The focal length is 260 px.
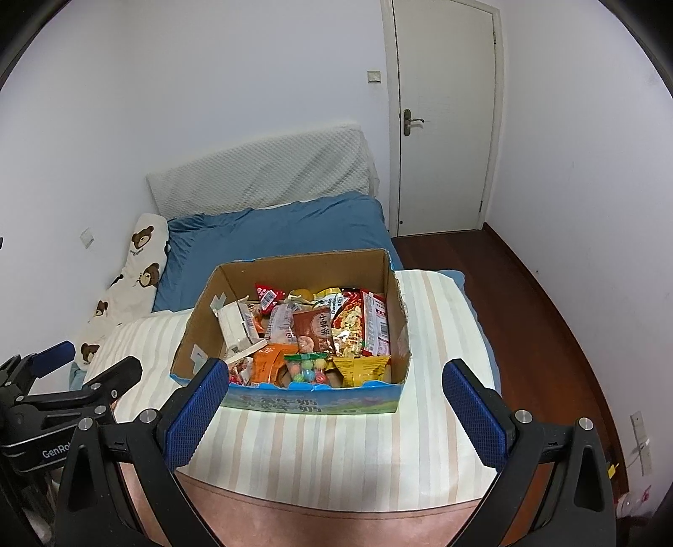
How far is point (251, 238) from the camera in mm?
1634

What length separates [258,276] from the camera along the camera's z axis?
63.4cm

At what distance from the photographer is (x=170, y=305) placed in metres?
1.222

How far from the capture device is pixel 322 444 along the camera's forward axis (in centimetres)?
42.0

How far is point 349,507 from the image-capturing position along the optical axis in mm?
327

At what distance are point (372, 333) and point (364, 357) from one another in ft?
0.202

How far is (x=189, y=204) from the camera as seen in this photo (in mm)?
1793

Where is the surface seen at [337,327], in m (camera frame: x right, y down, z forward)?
(0.004, 0.093, 0.544)

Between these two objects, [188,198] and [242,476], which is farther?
[188,198]

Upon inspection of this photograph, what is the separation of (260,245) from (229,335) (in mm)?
1132

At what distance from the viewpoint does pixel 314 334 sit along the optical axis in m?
0.525

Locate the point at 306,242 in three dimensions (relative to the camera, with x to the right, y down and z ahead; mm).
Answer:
(-180, -251, 1596)

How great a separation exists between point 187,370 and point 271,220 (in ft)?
4.933

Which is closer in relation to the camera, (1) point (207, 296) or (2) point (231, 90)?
(1) point (207, 296)

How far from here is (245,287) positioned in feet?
2.177

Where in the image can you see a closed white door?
(442, 118)

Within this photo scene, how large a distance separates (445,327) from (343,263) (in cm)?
28.1

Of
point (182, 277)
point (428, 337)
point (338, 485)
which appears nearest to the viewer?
point (338, 485)
